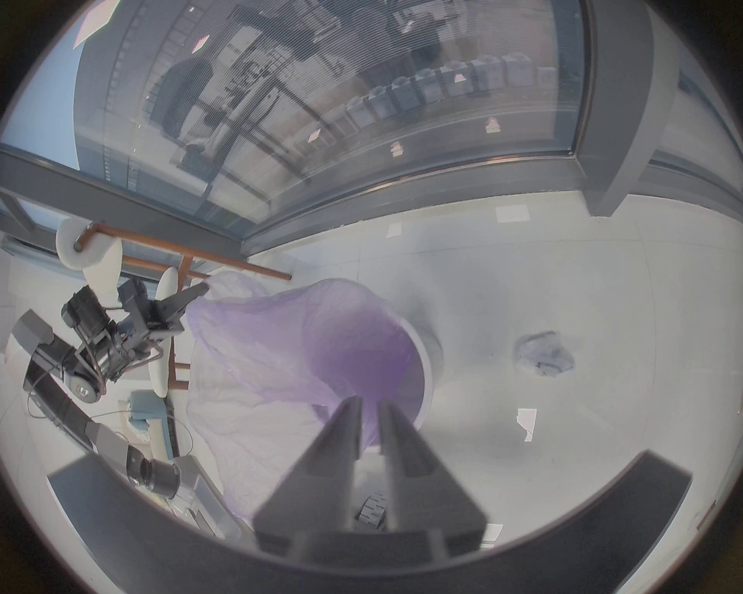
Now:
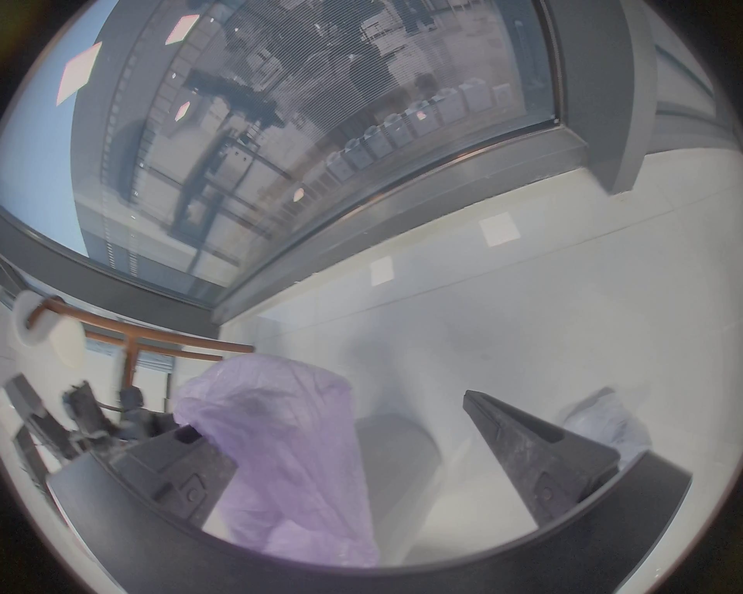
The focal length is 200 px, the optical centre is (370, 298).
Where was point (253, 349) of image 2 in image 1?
[290, 277]
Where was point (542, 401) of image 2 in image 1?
[510, 328]
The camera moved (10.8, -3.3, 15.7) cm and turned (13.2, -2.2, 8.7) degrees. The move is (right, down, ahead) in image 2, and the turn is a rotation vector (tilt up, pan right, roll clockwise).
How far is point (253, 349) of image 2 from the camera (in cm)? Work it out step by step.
Match in image 1: (290, 277)
Lens distortion: too large to triangulate
Depth: about 59.5 cm
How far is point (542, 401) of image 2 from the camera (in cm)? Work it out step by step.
Match in image 1: (510, 328)
Lens distortion: too large to triangulate
Depth: about 19.2 cm
